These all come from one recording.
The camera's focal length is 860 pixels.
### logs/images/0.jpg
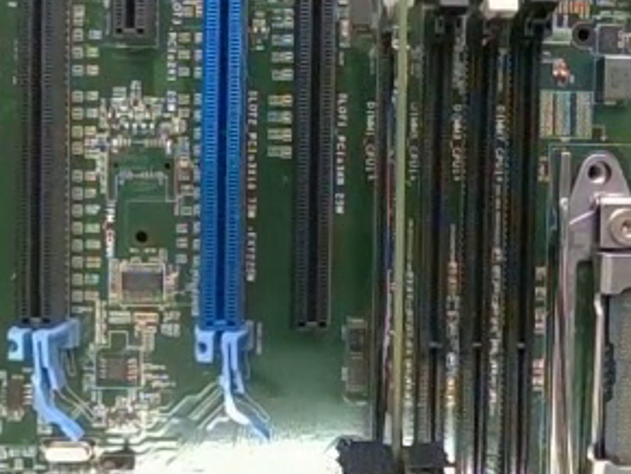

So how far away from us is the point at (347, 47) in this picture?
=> 19.8 cm.
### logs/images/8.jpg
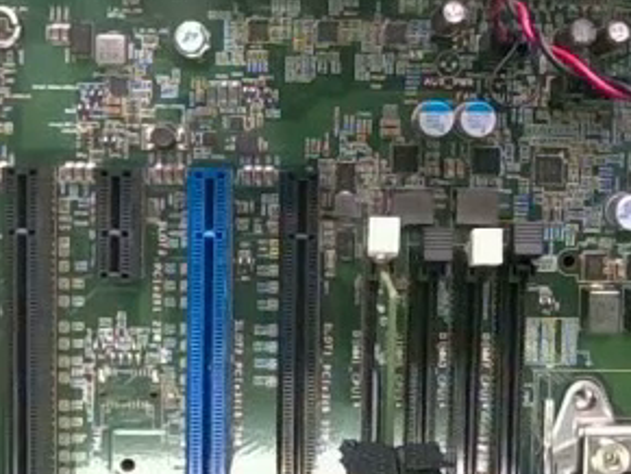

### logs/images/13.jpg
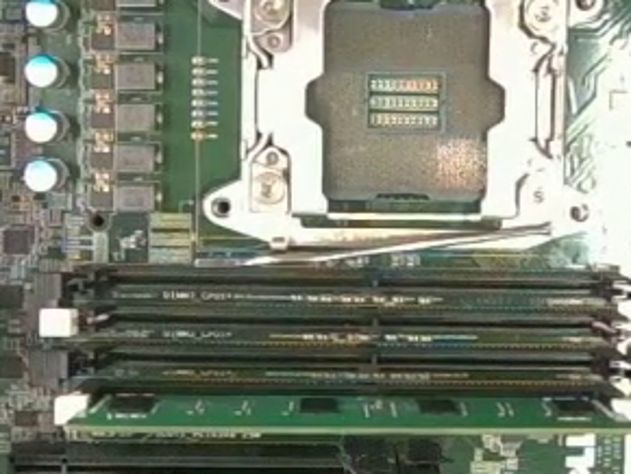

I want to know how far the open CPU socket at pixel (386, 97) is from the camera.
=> 22.2 cm.
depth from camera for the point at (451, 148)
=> 22.2 cm.
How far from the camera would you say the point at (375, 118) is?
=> 22.2 cm.
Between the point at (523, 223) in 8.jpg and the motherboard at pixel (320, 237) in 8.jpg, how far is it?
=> 4.7 cm.
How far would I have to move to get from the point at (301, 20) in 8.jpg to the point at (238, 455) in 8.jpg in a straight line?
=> 10.3 cm.
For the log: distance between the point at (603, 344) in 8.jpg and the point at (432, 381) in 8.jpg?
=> 4.2 cm.
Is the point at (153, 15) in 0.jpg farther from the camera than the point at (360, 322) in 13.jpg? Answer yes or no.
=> No.
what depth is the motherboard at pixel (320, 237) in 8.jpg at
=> 20.0 cm.
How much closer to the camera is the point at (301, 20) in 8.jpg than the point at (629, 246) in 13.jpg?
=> 3.0 cm.
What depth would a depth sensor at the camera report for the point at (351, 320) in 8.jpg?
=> 20.2 cm.
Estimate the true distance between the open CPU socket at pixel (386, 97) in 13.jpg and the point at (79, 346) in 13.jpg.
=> 10.0 cm.
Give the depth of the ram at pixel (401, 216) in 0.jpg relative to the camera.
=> 19.6 cm.
